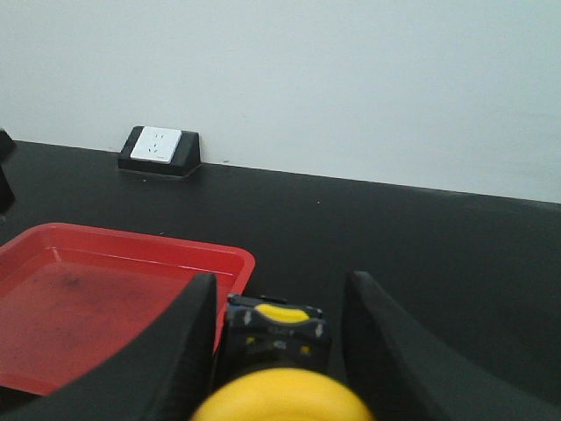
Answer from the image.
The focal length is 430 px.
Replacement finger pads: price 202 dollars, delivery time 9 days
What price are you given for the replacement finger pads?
202 dollars
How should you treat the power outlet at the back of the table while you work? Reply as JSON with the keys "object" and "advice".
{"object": "power outlet", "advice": "Keep your fingers and any metal or wet items away from its slots, and avoid knocking it."}
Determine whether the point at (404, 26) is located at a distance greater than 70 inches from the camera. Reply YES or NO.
NO
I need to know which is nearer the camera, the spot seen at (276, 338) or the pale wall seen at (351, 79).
The spot seen at (276, 338) is closest.
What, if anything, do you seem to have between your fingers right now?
A dark object with a yellow patch on top appears to be between my fingers.
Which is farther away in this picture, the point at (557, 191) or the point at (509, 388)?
The point at (557, 191) is more distant.
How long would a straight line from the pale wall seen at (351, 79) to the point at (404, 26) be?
About 5.0 inches, straight-line.
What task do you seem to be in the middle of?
Probably moving an object to or from the red tray
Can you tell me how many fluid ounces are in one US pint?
16 fluid ounces
